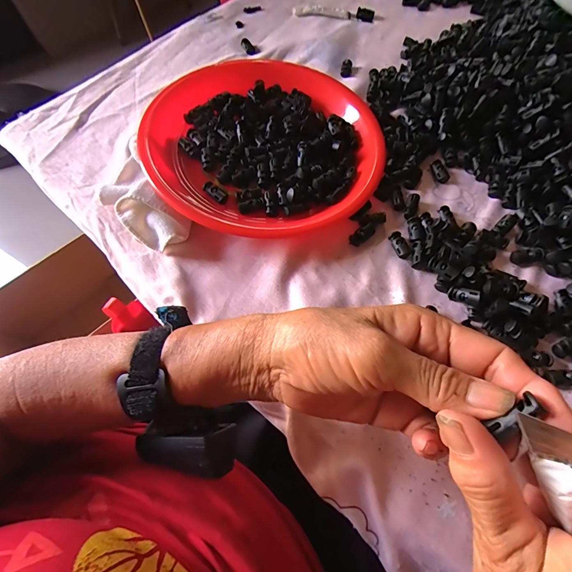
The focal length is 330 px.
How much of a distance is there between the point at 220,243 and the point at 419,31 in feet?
1.474

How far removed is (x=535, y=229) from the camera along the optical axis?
1.067ft

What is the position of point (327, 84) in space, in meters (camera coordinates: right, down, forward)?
(0.051, -0.251, 0.407)

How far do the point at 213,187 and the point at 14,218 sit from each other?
3.492 ft

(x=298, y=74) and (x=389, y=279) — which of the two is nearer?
(x=389, y=279)

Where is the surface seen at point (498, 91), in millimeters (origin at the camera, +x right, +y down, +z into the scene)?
(234, -214, 361)

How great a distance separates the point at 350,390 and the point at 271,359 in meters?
0.046

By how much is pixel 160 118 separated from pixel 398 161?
0.268 meters

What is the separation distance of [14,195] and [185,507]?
117.9cm

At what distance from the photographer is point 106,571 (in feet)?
0.494

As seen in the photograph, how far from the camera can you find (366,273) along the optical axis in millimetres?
319

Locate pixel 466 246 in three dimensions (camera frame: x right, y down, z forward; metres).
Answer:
(0.172, -0.038, 0.311)

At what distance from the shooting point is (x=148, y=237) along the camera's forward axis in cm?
32.3

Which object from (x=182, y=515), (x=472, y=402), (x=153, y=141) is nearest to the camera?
(x=472, y=402)

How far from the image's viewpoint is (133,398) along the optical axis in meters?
0.199

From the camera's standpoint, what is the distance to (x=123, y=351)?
0.696 feet

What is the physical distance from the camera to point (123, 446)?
0.859ft

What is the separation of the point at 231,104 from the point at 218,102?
0.056 feet

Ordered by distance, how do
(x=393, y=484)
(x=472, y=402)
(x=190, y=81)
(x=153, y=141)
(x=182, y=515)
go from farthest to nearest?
(x=190, y=81) > (x=153, y=141) > (x=393, y=484) > (x=182, y=515) > (x=472, y=402)

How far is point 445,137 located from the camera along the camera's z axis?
374mm

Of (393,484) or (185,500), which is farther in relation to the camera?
(393,484)

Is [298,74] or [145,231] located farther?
[298,74]

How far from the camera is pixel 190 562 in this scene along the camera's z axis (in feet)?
0.615
